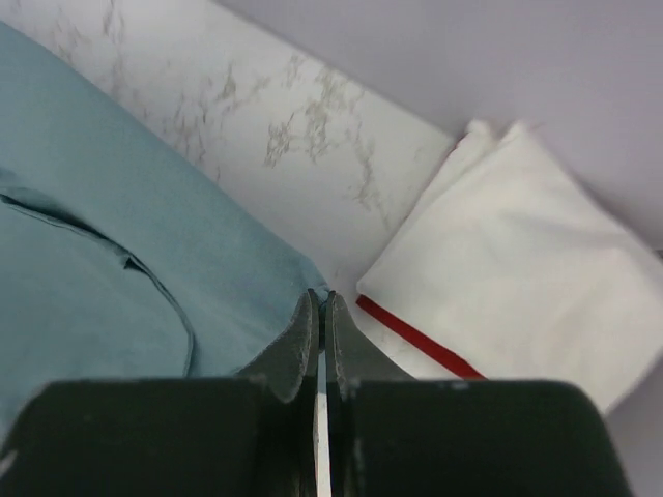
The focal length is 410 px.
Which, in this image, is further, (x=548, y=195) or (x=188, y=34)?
(x=188, y=34)

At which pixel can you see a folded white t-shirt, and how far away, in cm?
[518,260], 36.1 cm

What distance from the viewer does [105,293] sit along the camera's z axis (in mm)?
330

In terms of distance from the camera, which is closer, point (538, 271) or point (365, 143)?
point (538, 271)

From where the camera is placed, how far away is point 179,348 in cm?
32.2

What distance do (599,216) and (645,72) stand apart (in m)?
0.146

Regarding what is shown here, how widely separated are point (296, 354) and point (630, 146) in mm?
381

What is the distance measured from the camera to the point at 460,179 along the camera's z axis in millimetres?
386

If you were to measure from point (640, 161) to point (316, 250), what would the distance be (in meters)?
0.302

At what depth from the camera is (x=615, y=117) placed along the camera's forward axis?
1.063 feet

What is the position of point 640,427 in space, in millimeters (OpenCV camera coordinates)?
(291, 166, 375)

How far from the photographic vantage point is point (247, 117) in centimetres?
43.2

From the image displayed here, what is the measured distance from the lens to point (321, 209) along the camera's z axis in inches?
16.58

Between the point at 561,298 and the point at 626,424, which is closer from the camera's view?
the point at 561,298

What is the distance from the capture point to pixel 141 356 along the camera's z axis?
32.8 cm

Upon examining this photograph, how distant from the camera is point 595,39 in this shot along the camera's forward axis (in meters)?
0.280

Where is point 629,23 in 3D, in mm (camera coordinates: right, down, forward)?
(194, -147, 260)

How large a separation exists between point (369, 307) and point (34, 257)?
11.49 inches
